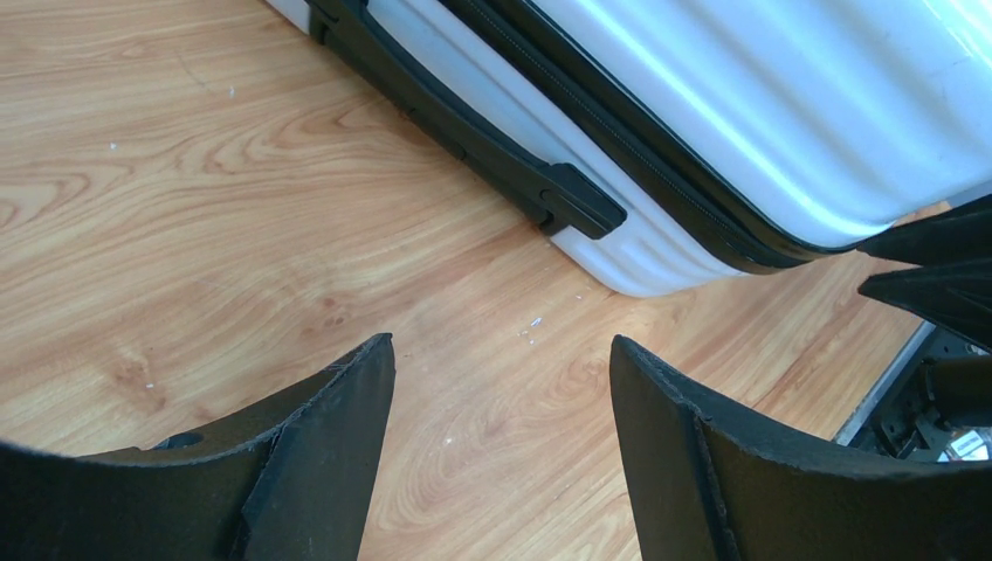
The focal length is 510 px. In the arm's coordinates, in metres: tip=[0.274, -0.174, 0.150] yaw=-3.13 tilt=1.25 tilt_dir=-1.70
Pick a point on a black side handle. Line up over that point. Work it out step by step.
Black side handle: at (468, 130)
Where the gripper would land: (397, 394)
Error right in the image ≈ 0.009 m
Error up in the image ≈ 0.119 m
Image right, in the arm's axes = (cos(yaw), sin(yaw)) = (cos(-3.13), sin(-3.13)) = (-1.000, -0.012)
Image up, in the arm's axes = (-sin(yaw), cos(yaw)) = (0.012, -1.000)
Move = error right * image right + error up * image up = 0.009 * (-1.000, -0.012) + 0.119 * (0.012, -1.000) = (-0.008, -0.119) m
New position = tip + move = (0.274, -0.174) + (-0.008, -0.119) = (0.266, -0.293) m
Length of the move = sqrt((-0.008)^2 + (-0.119)^2) = 0.119 m
Lined up before moving (within 0.02 m)? 0.119 >= 0.02, so no
